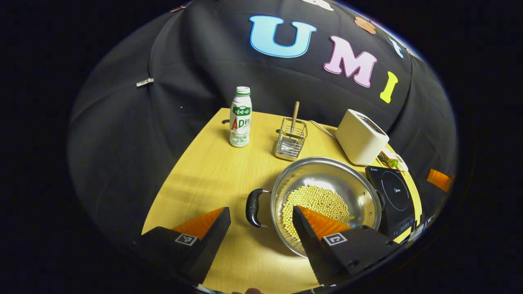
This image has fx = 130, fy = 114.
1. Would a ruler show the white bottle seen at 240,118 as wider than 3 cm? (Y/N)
Y.
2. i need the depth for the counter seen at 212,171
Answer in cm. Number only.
31.4
